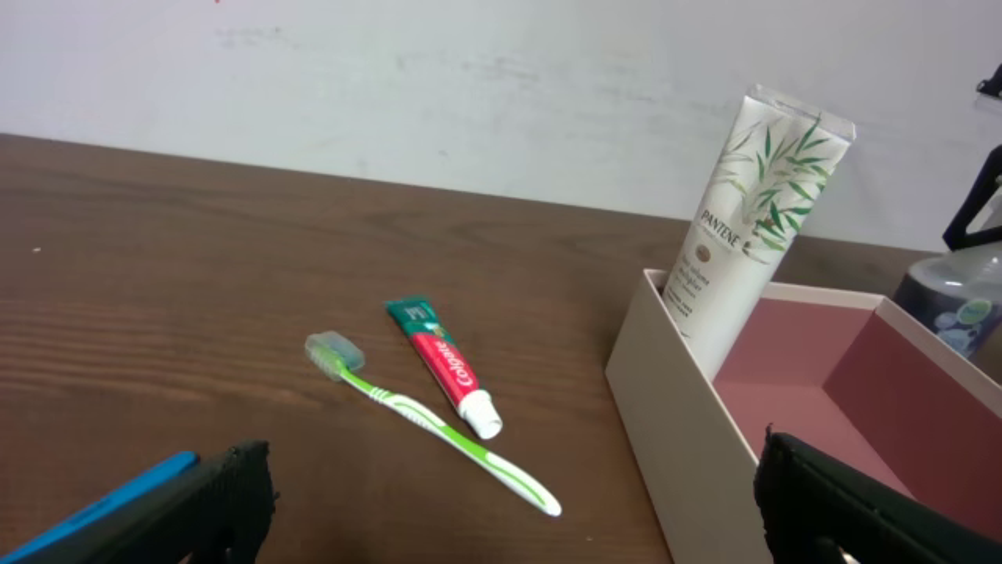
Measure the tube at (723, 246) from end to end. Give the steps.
Actual size ≈ 12.5 cm
Endpoints: (678, 324), (807, 106)
Size in the image = √((807 - 678)² + (324 - 106)²) = 253 px
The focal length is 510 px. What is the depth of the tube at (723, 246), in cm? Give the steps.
Depth = focal length × actual size / size in the image = 510 × 12.5 / 253 = 25.2 cm
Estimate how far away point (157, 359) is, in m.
0.31
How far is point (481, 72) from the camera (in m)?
0.54
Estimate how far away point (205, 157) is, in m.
0.56
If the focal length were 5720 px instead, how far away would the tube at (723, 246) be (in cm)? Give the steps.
Depth = focal length × actual size / size in the image = 5720 × 12.5 / 253 = 282.6 cm
